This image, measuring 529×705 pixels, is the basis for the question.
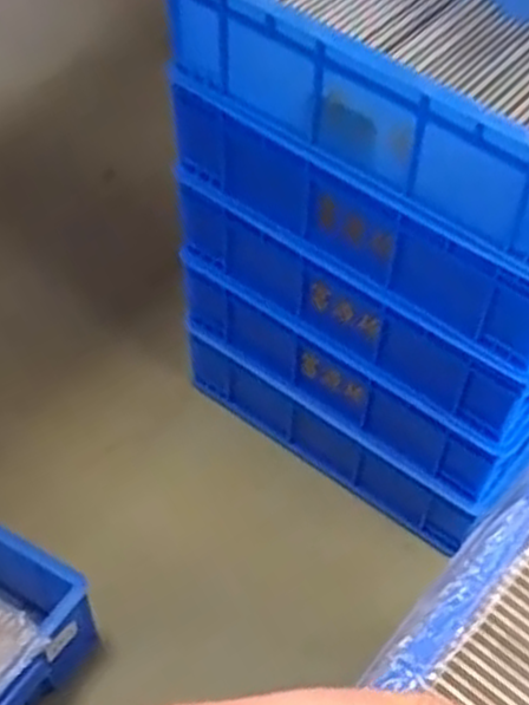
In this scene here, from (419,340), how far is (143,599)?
421 millimetres

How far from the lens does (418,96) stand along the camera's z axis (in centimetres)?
66.5

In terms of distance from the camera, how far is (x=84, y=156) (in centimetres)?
128.7

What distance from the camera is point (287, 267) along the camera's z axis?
885mm

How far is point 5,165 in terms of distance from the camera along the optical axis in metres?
1.245

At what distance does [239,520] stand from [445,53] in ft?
1.713

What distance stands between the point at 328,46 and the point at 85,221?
0.618 m

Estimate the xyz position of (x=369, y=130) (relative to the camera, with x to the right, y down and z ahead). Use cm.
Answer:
(8.2, -17.0, 72.8)

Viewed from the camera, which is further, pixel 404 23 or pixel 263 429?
pixel 263 429

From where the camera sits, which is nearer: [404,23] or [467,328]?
[467,328]

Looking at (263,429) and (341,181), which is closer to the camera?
(341,181)

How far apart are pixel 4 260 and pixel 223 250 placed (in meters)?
0.424

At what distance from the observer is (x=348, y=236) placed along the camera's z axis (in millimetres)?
809

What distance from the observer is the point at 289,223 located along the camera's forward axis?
846 millimetres

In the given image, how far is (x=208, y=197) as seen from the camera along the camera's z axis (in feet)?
2.894

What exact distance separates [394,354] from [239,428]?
0.873ft

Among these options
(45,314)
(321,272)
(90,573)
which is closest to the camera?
(321,272)

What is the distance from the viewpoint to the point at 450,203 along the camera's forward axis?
71.4 cm

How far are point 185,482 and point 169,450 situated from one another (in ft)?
0.145

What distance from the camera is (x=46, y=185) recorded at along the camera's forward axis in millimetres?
1244

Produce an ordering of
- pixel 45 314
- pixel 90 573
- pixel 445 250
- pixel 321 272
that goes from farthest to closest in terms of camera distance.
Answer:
pixel 45 314 > pixel 90 573 > pixel 321 272 > pixel 445 250

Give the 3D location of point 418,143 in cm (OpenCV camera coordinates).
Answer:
(11.5, -15.4, 69.3)

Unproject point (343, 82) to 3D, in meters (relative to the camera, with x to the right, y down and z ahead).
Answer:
(0.060, -0.202, 0.713)
